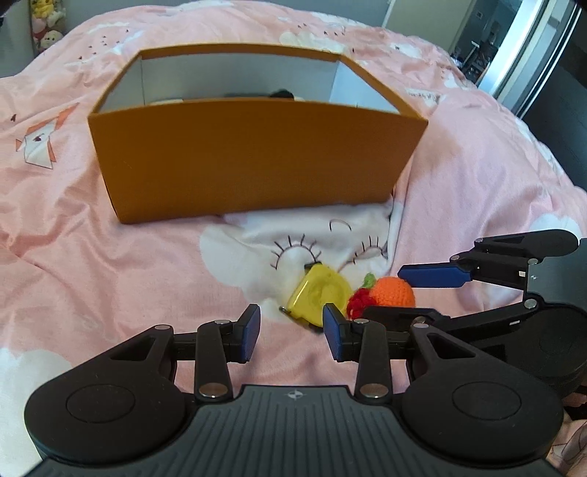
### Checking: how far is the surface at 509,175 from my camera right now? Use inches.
The surface at 509,175 sits about 9.0 in away.

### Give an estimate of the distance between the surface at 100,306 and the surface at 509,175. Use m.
About 0.418 m, straight-line.

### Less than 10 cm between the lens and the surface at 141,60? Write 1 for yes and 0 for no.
0

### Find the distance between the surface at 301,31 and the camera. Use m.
It's about 0.522 m away.

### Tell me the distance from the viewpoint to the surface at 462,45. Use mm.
About 2876 mm from the camera.

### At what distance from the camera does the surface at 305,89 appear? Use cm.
That's 38.1 cm.

